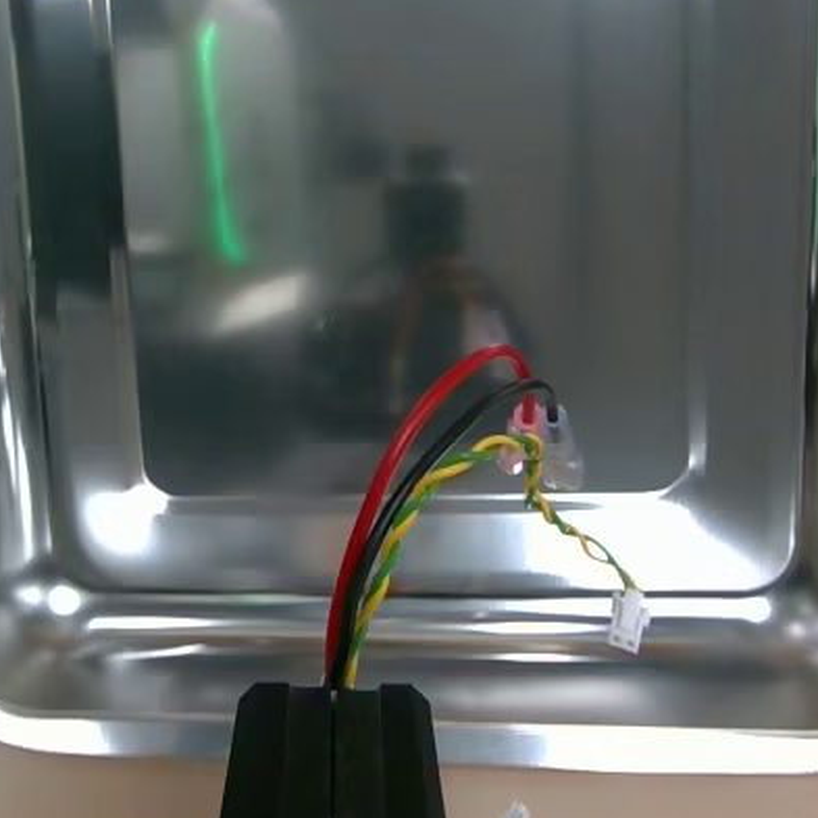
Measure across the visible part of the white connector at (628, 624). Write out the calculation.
Actual span ≈ 1.6 cm
Edge pixels: (625, 649), (634, 590)
Span in the image = √((634 − 625)² + (649 − 590)²) = 60 px
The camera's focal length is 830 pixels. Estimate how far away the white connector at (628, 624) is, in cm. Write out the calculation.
Depth = focal length × actual span / span in the image = 830 × 1.6 / 60 = 22.1 cm
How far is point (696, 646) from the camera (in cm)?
21.4
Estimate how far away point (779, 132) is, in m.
0.199
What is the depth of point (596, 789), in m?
0.226
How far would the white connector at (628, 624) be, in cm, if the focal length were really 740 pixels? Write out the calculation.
Depth = focal length × actual span / span in the image = 740 × 1.6 / 60 = 19.7 cm
